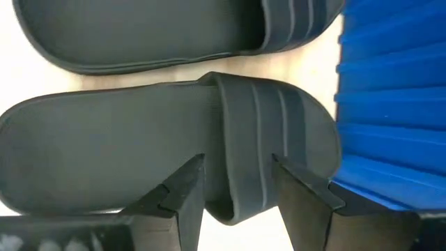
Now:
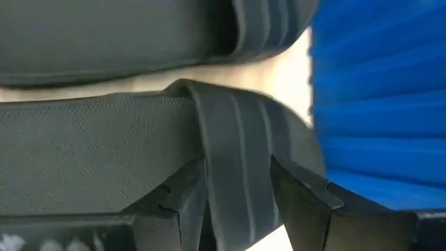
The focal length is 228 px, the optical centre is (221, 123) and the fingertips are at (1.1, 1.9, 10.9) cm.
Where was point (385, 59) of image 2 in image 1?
[411, 52]
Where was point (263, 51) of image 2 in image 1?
[289, 44]
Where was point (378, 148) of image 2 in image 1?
[395, 137]
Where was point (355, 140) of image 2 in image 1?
[375, 128]
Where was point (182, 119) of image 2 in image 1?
[210, 106]
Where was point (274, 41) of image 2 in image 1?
[300, 34]
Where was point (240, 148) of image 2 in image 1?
[257, 134]
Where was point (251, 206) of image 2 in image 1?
[264, 180]
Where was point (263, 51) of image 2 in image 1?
[288, 44]
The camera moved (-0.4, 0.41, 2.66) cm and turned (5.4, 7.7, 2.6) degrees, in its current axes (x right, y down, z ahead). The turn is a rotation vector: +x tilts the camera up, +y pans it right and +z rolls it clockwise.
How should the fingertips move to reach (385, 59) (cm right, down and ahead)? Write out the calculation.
In image 1: (411, 52)
Lens distortion: small
Corrected for the turn = (411, 52) rotated by (-5.4, -7.7, -2.6) degrees = (358, 73)
Disparity in x = 358 - 385 = -27 px
Pixels from centre = 358 - 221 = 137 px
Depth = (focal length × move right - pixels from centre × move ahead) / disparity = (228 × (-0.4) - 137 × 2.66) / (-27) = (-91.2 - 364.42) / (-27) = -455.62 / (-27) = 16.9 cm
Right of the camera ≈ 12.3 cm
Down from the camera ≈ -4.8 cm
From the fingertips = (right, down, depth) - fingertips = (12.3, -4.8, 16.9) - (1.1, 1.9, 10.9) = (11.2, -6.7, 6.0) cm
Between the fingers? no
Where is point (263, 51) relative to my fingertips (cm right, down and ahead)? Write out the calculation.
In image 1: (289, 44)
Lens distortion: small
Corrected for the turn = (289, 44) rotated by (-5.4, -7.7, -2.6) degrees = (252, 67)
Disparity in y = 67 - 51 = 16 px
Pixels from centre = 67 - 123 = -56 px
Depth = (focal length × move down - pixels from centre × move ahead) / disparity = (228 × 0.41 - (-56) × 2.66) / 16 = (93.48 - (-148.96)) / 16 = 242.44 / 16 = 15.2 cm
Right of the camera = (x - centre x) × depth / focal length = (263 - 221) × 15.2 / 228 = 2.8 cm
Down from the camera = (y - centre y) × depth / focal length = (51 - 123) × 15.2 / 228 = -4.8 cm
From the fingertips = (right, down, depth) - fingertips = (2.8, -4.8, 15.2) - (1.1, 1.9, 10.9) = (1.7, -6.7, 4.3) cm
Between the fingers? no
